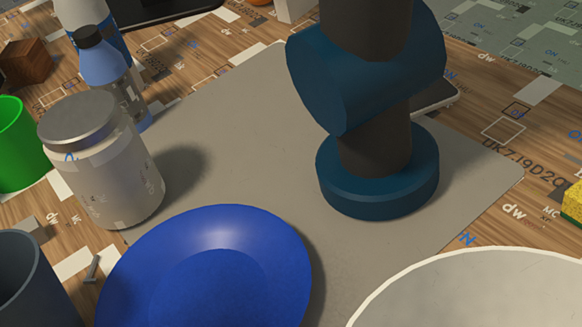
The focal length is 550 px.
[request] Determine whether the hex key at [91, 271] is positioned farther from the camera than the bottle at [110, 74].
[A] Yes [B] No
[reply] [B] No
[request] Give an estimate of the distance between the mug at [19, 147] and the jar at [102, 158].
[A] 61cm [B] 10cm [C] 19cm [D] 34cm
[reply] [C] 19cm
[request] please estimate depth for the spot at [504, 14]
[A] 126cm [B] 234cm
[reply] [B] 234cm
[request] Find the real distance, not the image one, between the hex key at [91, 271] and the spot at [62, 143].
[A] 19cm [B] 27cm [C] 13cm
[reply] [C] 13cm
